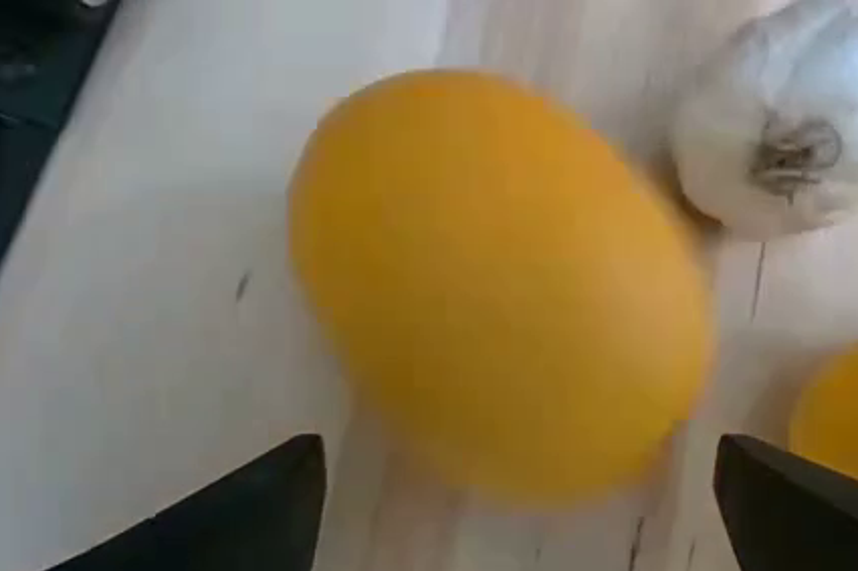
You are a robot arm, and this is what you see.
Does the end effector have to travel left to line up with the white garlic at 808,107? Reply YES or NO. NO
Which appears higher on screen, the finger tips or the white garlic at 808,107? the white garlic at 808,107
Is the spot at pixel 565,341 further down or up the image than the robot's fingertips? up
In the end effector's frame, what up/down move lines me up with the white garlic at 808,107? 5.7 cm up
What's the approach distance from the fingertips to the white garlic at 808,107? around 3.7 cm
